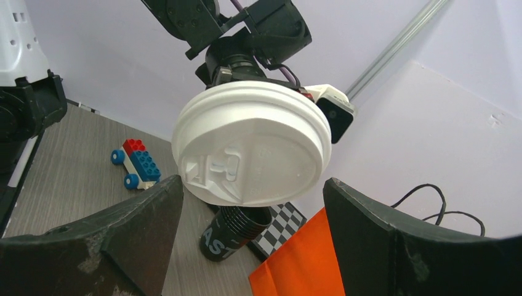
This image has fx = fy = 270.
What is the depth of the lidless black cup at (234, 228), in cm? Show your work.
True size ≈ 7.3 cm
Endpoints: (220, 209), (245, 244)
Apparent size = √((245 − 220)² + (244 − 209)²) = 43 px
Distance from the camera = focal length × true size / apparent size = 270 × 7.3 / 43 = 45.8 cm
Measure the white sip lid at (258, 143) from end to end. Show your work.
True size ≈ 7.7 cm
Endpoints: (172, 143), (330, 143)
Apparent size = 330 − 172 = 158 px
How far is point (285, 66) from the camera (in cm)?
28.8
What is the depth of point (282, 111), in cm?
11.5
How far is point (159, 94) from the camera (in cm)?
68.9
